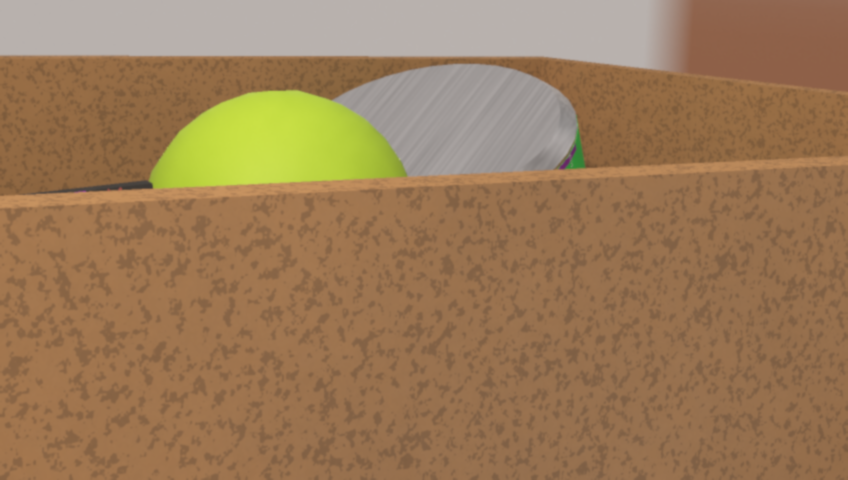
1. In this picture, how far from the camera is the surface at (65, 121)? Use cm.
About 51.6 cm.
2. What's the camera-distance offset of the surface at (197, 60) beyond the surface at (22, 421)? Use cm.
About 29.5 cm.
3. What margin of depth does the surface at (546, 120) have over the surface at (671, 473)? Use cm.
About 18.2 cm.
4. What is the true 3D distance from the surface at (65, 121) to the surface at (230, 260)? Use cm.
About 26.9 cm.
